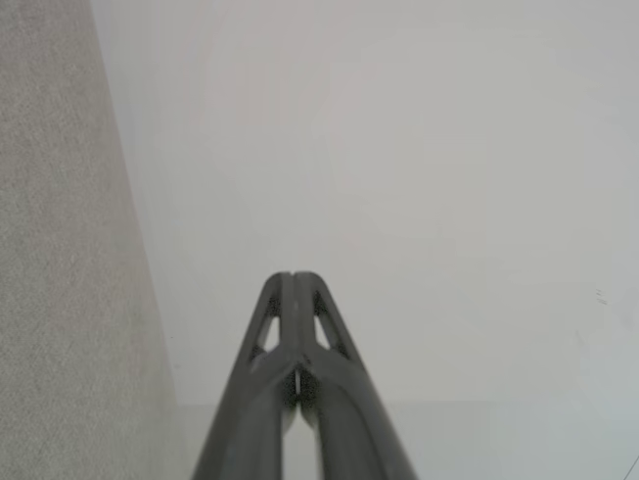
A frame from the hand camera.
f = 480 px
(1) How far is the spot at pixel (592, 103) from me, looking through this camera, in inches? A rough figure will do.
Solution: ~21 in
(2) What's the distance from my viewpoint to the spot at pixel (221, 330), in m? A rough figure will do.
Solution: ~0.72 m
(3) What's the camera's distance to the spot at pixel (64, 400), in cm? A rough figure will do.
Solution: ~28 cm
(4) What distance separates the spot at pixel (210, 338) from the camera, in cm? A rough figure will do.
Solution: ~74 cm
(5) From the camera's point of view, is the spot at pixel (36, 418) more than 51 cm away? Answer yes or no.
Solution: no
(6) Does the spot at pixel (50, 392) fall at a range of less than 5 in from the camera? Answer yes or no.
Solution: no
